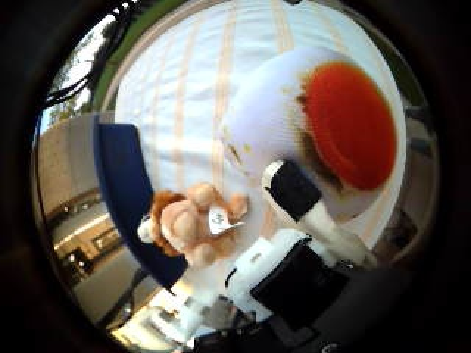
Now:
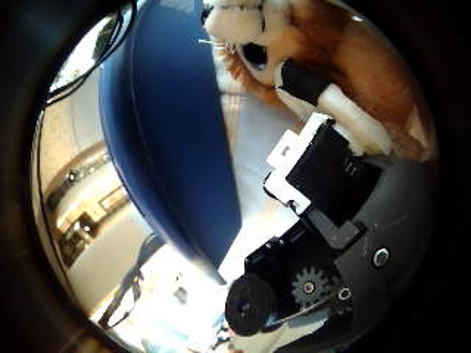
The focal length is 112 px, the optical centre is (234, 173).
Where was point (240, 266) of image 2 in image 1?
[209, 298]
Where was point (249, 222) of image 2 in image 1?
[193, 264]
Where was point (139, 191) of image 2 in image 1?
[131, 250]
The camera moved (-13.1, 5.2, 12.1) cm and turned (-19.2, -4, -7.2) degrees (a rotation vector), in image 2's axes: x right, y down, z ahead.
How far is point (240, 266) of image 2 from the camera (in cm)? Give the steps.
Same point in image 1: (209, 298)
Lens distortion: too large to triangulate
Estimated depth: about 26.3 cm
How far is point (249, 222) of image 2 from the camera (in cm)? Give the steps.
Same point in image 1: (193, 264)
Lens distortion: too large to triangulate
Estimated depth: about 16.6 cm
